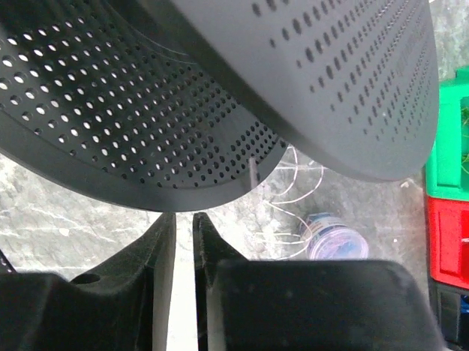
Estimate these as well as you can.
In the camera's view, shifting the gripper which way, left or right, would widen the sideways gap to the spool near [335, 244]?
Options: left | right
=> left
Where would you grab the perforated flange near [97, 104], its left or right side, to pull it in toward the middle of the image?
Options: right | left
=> right
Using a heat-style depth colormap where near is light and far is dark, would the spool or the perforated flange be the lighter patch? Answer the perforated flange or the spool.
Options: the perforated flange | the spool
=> the perforated flange
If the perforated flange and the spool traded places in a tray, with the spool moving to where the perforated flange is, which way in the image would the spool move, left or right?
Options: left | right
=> left
